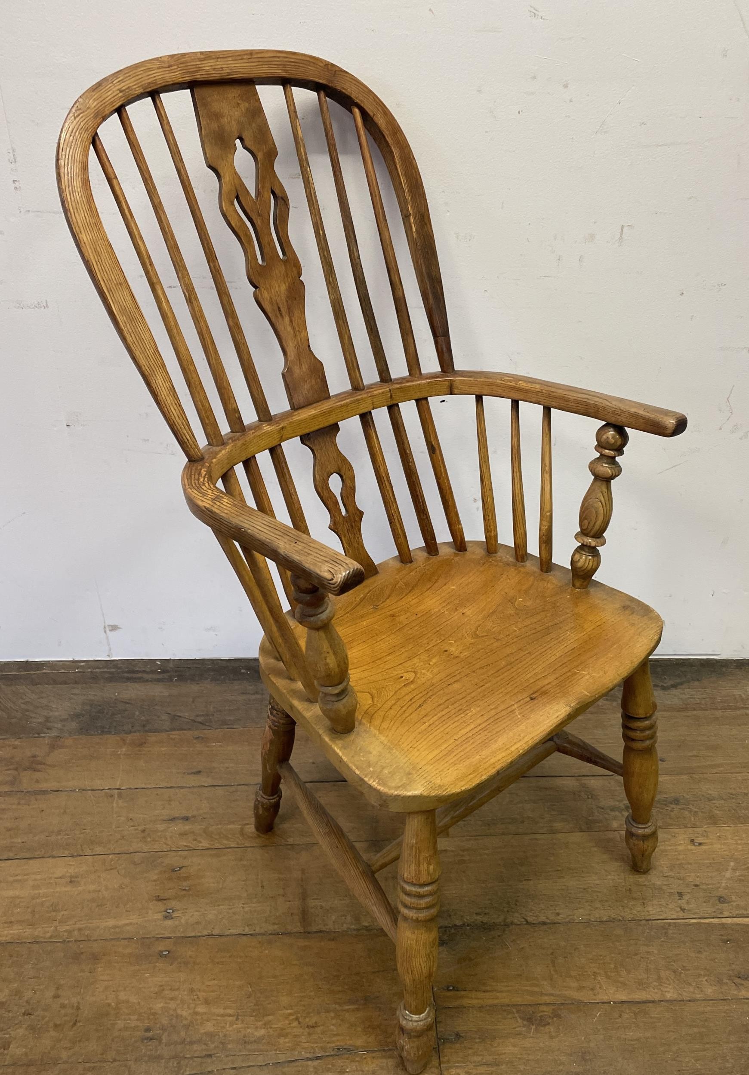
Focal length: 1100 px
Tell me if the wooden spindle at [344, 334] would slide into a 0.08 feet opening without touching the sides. yes
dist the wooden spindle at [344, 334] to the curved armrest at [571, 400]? about 1.0 feet
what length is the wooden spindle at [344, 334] about 2.1 feet
